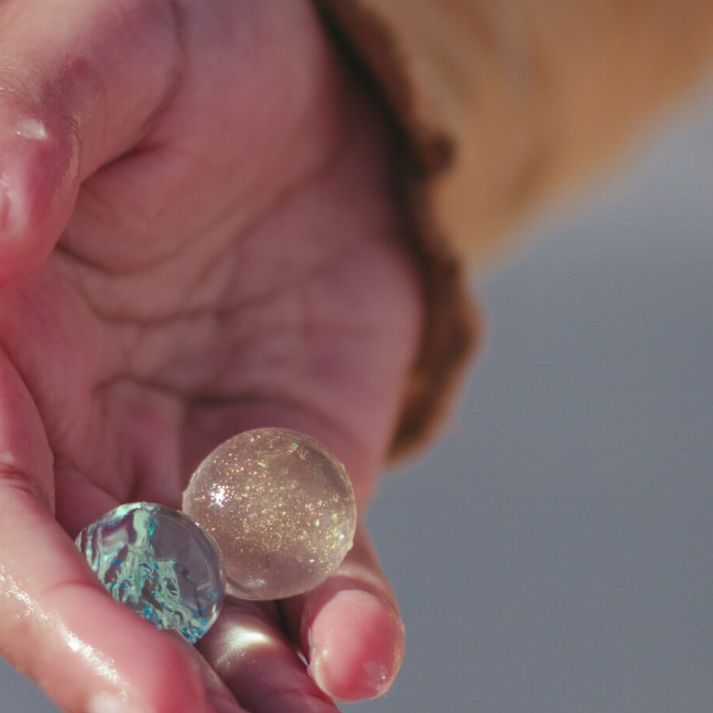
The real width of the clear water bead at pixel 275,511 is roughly 0.016m.
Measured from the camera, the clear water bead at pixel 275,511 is 0.270m away.
